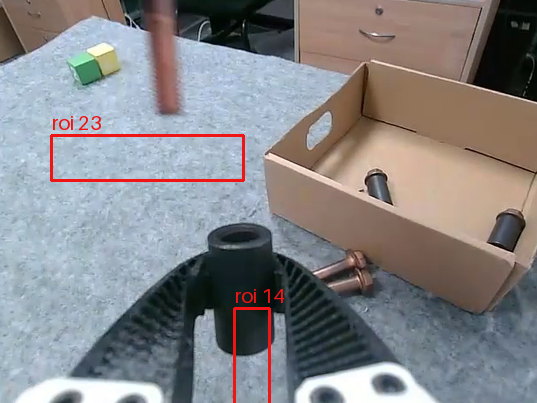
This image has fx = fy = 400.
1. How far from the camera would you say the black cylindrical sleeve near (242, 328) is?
About 5.0 inches
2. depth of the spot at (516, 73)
About 49.4 inches
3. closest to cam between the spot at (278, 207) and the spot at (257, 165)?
The spot at (278, 207)
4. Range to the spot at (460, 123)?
About 14.6 inches
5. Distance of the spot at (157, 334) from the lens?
About 3.6 inches
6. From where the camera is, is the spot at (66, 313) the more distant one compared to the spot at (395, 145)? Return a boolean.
False
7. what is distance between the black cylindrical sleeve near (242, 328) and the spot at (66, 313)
About 8.6 inches
